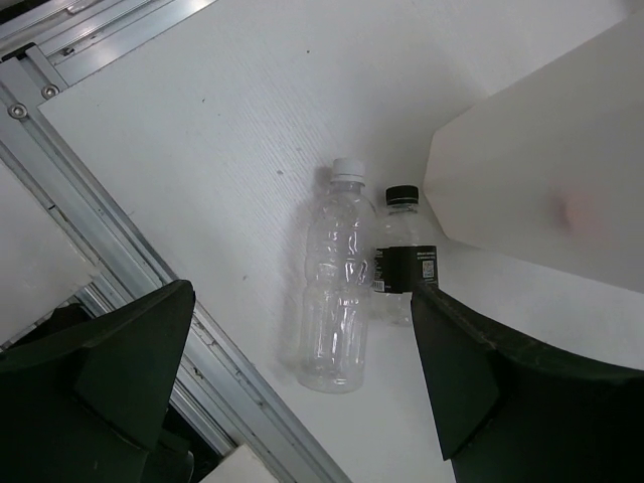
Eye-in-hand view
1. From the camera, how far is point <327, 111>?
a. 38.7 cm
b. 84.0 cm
a
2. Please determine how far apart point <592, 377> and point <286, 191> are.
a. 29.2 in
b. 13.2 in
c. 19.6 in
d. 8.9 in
b
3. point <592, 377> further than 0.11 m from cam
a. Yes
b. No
b
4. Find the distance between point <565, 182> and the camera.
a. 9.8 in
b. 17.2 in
a
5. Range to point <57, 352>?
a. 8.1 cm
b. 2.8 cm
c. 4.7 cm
a
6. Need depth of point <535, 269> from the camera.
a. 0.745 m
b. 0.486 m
b
